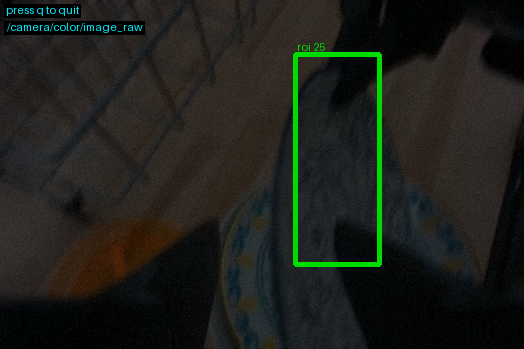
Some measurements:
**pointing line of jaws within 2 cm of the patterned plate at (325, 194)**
no

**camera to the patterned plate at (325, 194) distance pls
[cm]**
Maybe 16.9 cm.

